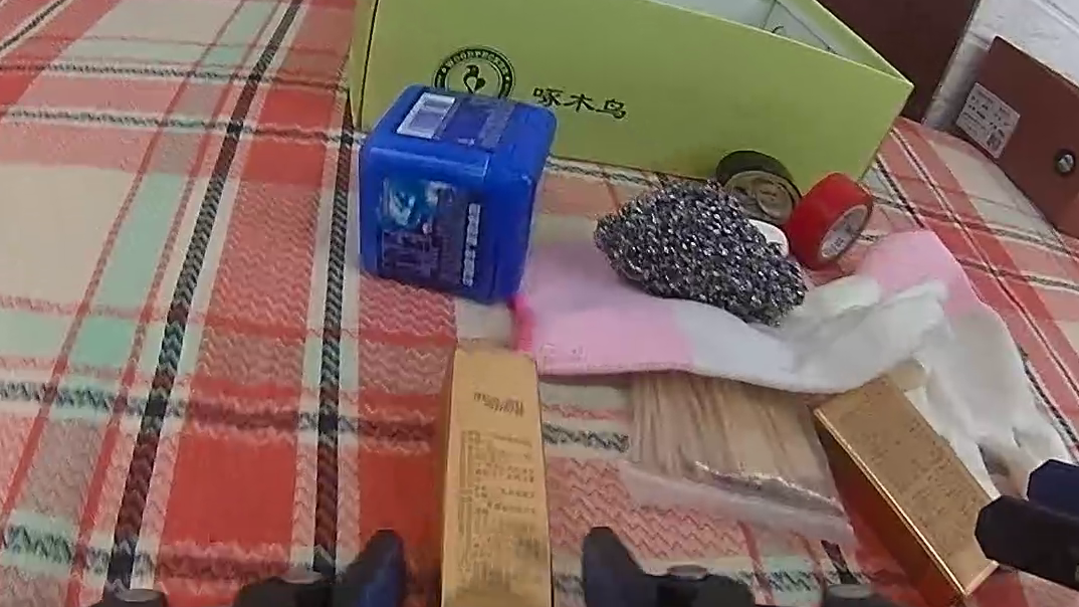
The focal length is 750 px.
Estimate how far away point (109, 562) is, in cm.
15.8
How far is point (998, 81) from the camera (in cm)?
55.2
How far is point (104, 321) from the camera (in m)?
0.21
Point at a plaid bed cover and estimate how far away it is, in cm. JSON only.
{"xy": [5, 247], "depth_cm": 22.0}
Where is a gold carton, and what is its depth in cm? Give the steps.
Position in the image: (494, 488)
Endpoints: (440, 512), (549, 521)
Span in the image = √((549 − 440)² + (521 − 512)²) = 109 px
Real span ≈ 2.2 cm
Depth = focal length × real span / span in the image = 750 × 2.2 / 109 = 15.1 cm
